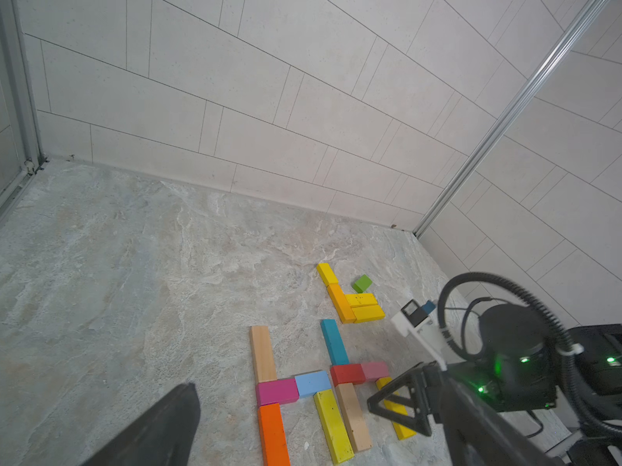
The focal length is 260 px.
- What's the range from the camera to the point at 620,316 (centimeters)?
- 59.4 cm
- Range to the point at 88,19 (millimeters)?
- 469 mm
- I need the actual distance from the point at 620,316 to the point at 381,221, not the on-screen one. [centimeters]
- 67.1 cm
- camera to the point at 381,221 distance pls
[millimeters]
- 1014 mm
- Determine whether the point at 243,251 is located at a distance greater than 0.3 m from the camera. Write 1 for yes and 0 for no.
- 1
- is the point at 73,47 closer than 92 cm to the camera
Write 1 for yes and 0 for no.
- 1
